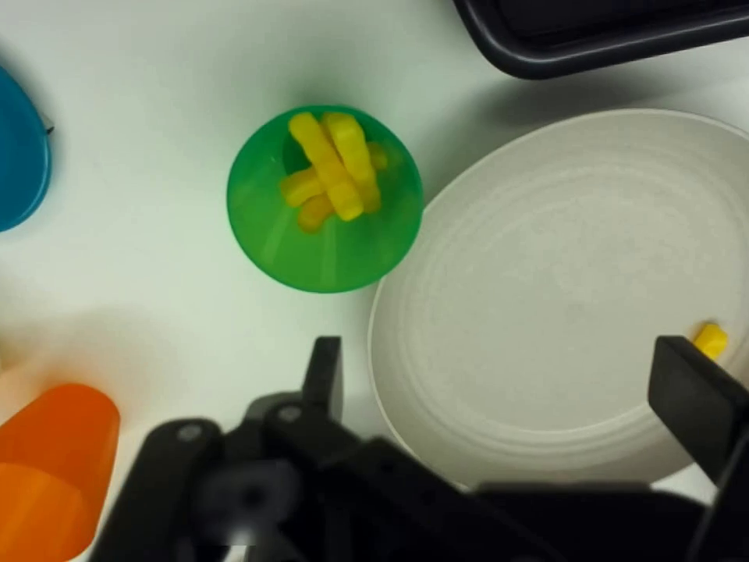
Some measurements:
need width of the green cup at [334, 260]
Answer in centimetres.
My estimate is 8.0 cm.

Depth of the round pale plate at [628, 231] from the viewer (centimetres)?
The camera is 31.8 cm from the round pale plate at [628, 231].

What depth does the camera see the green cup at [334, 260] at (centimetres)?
Roughly 26.4 cm from the viewpoint.

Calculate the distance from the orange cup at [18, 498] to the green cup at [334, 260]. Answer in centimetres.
I'd say 23.4 cm.

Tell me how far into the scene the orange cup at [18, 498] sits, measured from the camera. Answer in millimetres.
That's 324 mm.

